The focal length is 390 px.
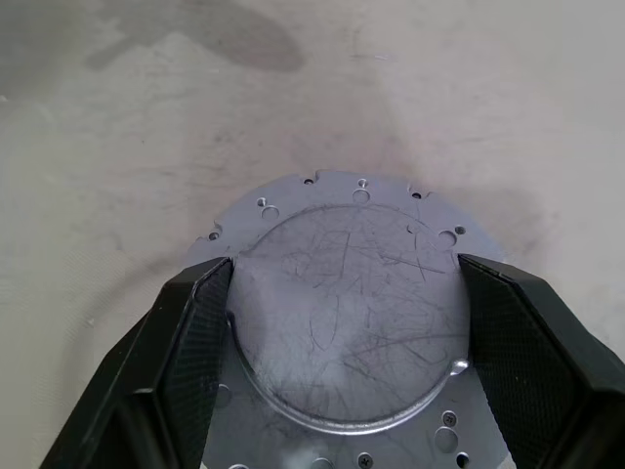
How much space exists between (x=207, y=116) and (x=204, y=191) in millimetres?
38

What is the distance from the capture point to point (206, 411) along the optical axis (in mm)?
77

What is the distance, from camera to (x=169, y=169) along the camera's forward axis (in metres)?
0.15

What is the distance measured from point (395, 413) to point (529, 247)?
8.7 cm

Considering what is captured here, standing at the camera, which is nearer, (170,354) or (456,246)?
(170,354)

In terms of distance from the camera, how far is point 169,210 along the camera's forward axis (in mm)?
143

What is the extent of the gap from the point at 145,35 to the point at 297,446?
0.622ft

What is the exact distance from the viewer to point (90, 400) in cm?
5.8

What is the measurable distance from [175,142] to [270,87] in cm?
5.0

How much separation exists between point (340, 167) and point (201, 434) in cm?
10.8

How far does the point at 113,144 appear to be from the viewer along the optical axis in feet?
0.51

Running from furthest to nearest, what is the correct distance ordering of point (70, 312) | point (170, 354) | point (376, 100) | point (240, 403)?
point (376, 100) > point (70, 312) > point (240, 403) > point (170, 354)

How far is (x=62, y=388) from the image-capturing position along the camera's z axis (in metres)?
0.11

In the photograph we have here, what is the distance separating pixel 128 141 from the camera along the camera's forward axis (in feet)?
0.51

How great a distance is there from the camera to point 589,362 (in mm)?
59

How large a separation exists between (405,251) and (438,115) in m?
0.09

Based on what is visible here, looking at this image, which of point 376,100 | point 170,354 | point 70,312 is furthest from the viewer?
point 376,100

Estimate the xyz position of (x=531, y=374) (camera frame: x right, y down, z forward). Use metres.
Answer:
(0.039, 0.024, 0.067)

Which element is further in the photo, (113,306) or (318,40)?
(318,40)

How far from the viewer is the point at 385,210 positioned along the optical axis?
109 mm

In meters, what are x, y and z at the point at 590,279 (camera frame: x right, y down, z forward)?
(0.096, 0.015, 0.130)

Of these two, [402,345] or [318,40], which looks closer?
[402,345]

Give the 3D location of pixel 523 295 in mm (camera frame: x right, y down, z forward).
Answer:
(41, 11, 72)
